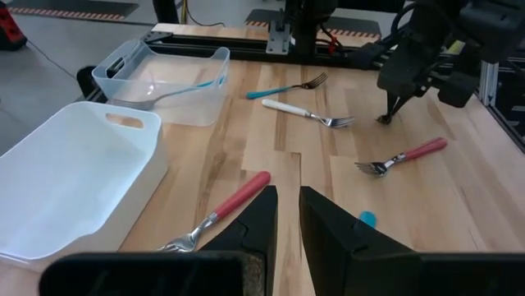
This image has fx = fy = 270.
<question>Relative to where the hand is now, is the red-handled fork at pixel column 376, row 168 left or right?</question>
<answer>Right</answer>
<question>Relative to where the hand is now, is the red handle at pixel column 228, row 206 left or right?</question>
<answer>Left</answer>
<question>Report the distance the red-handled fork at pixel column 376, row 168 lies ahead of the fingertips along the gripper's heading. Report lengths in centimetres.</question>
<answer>25.8 cm</answer>
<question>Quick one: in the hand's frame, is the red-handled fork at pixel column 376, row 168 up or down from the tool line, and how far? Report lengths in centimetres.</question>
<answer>Down by 10.2 cm</answer>
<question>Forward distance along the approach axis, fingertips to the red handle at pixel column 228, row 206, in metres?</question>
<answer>0.192 m</answer>
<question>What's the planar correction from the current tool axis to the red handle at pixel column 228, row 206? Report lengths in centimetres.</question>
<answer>Left by 5.6 cm and down by 12.4 cm</answer>
